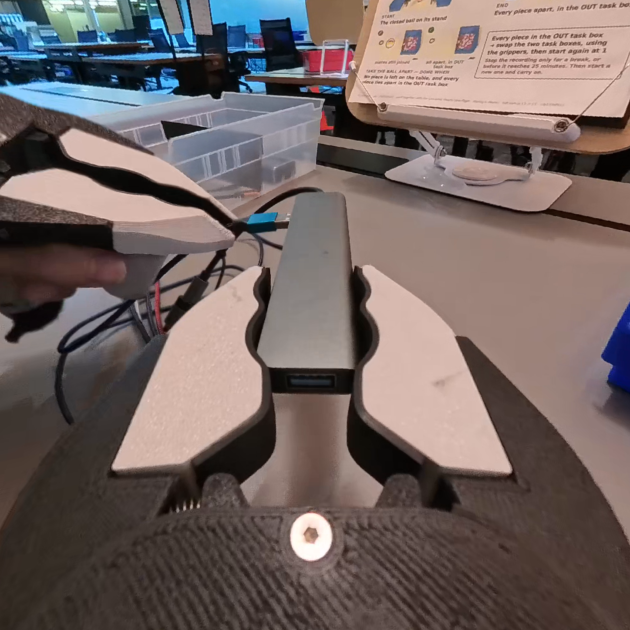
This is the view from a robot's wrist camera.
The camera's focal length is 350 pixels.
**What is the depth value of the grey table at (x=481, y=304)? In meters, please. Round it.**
Around 0.28 m.

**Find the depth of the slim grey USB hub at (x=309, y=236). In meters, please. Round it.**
Around 0.15 m.

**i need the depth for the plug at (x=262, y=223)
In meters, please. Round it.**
Around 0.18 m.

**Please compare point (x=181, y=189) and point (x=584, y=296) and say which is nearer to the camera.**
Point (x=181, y=189).

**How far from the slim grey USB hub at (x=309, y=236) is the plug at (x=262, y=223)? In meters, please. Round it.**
Around 0.04 m.

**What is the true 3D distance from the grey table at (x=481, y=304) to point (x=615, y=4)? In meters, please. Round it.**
Around 0.31 m.

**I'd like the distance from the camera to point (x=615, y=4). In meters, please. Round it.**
Around 0.30 m.

